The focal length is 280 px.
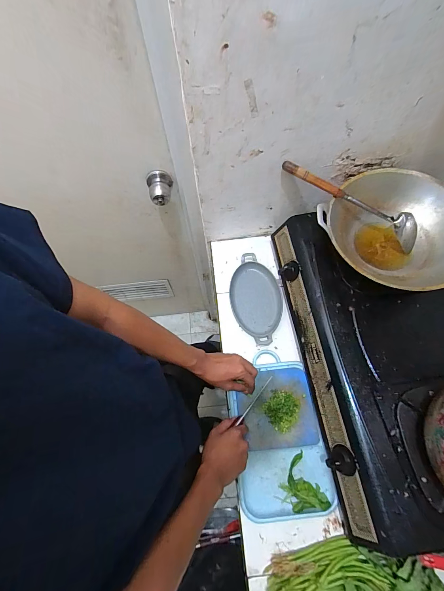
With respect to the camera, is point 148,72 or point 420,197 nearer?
point 148,72

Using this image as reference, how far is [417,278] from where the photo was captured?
56.8 cm

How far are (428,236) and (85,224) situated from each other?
2.894 ft

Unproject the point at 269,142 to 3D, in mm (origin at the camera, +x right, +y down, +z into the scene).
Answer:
(94, -305, 549)

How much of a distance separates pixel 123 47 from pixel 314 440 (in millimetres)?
815

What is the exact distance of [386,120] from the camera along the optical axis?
0.535 m

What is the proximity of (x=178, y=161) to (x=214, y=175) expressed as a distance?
0.395 feet

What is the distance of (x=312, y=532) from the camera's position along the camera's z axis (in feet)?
1.839

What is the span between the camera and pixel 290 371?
65.4cm

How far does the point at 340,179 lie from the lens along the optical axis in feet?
2.153

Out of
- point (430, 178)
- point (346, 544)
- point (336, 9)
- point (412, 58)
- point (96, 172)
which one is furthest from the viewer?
point (96, 172)

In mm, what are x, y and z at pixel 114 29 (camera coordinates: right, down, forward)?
(-165, -411, 426)

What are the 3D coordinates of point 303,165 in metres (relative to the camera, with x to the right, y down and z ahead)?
(0.180, -0.288, 0.610)

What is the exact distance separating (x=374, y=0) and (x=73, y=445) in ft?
2.159

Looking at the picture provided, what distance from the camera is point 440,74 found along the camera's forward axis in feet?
1.528

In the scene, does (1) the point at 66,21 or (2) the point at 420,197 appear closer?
(1) the point at 66,21

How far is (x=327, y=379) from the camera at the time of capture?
0.586 meters

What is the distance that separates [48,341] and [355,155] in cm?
66.7

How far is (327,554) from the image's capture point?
1.721 feet

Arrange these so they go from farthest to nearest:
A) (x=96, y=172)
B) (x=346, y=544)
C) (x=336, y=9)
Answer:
(x=96, y=172) → (x=346, y=544) → (x=336, y=9)

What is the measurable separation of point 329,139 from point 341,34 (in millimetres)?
173

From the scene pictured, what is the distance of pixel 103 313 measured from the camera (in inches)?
15.26
